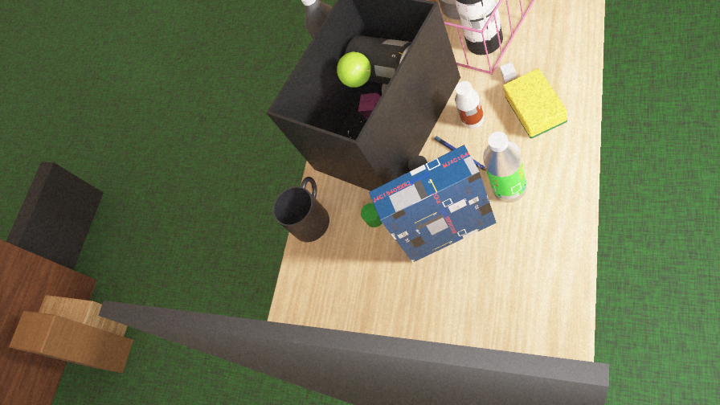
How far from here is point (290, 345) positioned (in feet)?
2.163

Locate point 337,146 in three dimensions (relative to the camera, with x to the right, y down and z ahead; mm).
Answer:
(-38, -97, 1004)

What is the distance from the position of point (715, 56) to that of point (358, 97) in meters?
1.301

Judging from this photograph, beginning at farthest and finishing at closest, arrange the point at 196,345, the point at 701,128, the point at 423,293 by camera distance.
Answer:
the point at 701,128 > the point at 423,293 > the point at 196,345

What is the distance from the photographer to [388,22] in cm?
113.9

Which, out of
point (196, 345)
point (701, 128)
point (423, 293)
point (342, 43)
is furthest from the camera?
point (701, 128)

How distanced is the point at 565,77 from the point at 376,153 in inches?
16.33

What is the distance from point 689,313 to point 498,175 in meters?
0.962

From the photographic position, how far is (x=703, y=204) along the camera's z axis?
5.476 feet

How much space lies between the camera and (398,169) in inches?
43.26

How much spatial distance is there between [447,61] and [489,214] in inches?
12.77

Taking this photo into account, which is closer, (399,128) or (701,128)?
(399,128)

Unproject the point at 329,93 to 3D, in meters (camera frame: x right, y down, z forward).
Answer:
(-0.061, -0.221, 1.170)

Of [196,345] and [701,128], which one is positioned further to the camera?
[701,128]

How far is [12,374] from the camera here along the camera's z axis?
1.984 m

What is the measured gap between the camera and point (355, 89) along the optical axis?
1243 millimetres

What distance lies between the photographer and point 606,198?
1.770 m

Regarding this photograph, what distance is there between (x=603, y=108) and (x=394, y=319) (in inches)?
49.33

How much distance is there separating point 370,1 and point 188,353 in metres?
1.447

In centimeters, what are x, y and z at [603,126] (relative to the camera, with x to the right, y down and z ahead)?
(78.8, -24.6, 187.2)

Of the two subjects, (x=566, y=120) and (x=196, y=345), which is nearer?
(x=196, y=345)

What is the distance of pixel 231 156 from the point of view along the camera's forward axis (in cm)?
235.3

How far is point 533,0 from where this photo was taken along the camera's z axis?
121.1 centimetres
